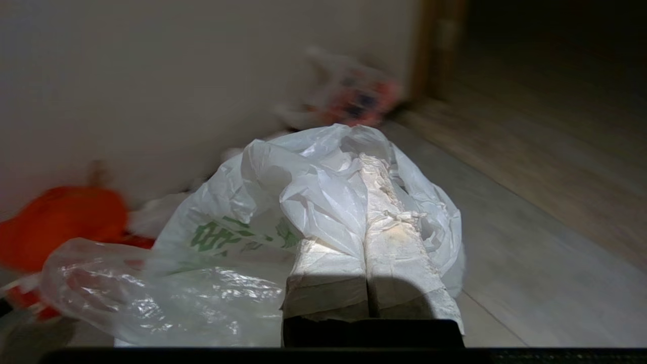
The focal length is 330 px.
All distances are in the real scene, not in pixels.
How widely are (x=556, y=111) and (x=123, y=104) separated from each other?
1385 mm

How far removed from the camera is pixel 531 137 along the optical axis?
112.9 centimetres

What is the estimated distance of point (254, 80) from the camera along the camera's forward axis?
28.72 inches

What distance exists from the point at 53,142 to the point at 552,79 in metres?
1.658

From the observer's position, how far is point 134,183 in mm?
826

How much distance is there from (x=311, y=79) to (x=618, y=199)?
94.8 centimetres

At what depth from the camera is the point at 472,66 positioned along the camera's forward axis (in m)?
1.392

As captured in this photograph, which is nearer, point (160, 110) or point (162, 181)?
point (160, 110)

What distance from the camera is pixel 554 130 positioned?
3.746ft

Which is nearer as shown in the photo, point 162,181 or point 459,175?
point 162,181

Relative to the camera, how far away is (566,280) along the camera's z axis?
0.802 meters

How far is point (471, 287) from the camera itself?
2.653ft

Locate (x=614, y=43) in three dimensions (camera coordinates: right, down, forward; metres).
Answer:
(1.274, -0.618, 1.425)

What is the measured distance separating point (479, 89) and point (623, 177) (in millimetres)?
561

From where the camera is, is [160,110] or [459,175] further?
[459,175]

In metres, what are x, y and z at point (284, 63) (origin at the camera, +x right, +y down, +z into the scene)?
(-0.094, -0.285, 0.770)

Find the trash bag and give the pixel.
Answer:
(242,237)

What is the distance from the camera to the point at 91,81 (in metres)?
0.618
